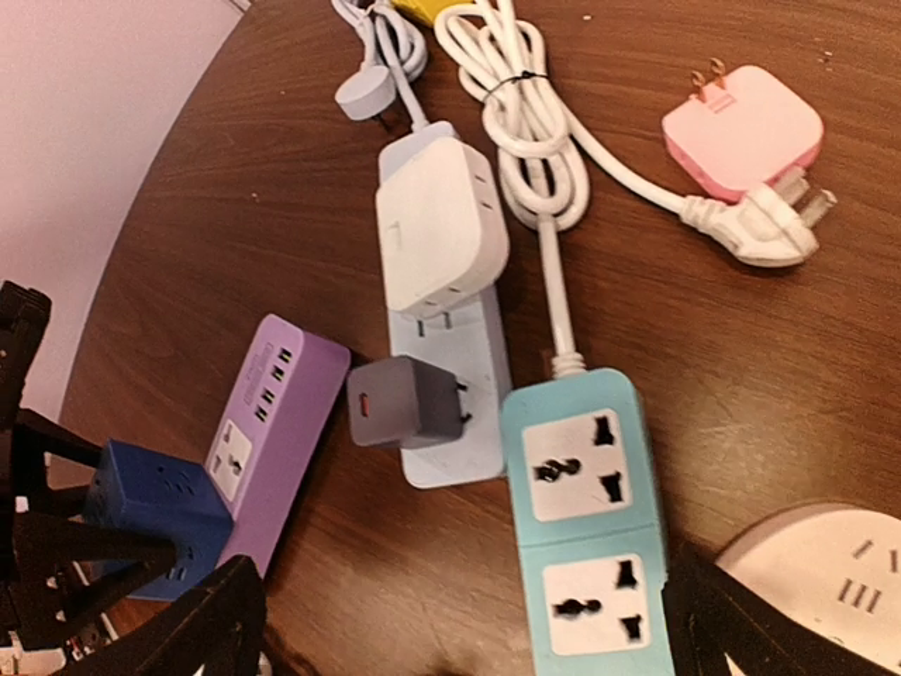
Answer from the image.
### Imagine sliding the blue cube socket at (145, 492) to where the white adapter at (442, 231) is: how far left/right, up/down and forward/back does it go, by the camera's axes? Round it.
right: 5 inches, up: 4 inches, back: 0 inches

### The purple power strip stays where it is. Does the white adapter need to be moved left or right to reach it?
left

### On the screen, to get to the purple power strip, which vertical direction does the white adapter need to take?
down

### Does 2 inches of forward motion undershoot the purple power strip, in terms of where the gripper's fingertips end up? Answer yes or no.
yes

